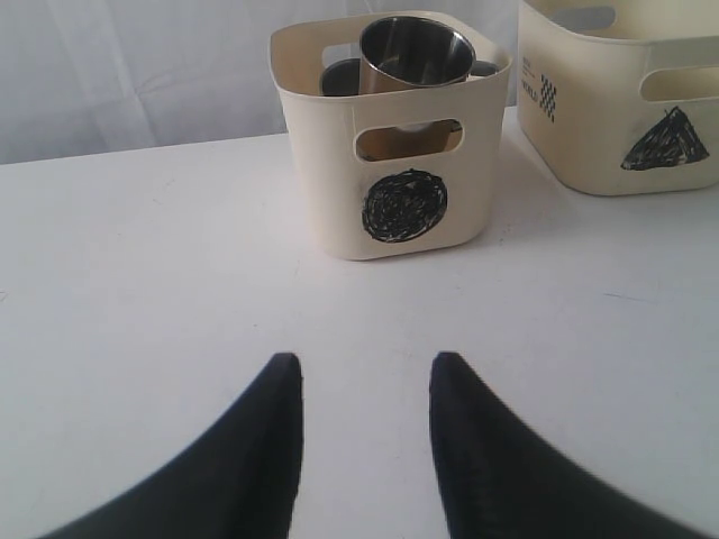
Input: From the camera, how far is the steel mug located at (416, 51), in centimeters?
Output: 55.5 centimeters.
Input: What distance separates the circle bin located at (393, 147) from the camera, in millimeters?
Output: 464 millimeters.
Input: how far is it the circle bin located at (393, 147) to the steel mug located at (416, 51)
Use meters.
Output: 0.147 meters.
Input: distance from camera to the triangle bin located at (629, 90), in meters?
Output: 0.479 meters.
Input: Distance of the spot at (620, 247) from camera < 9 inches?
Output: No.
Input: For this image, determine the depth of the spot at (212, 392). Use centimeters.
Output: 38.7 centimeters.
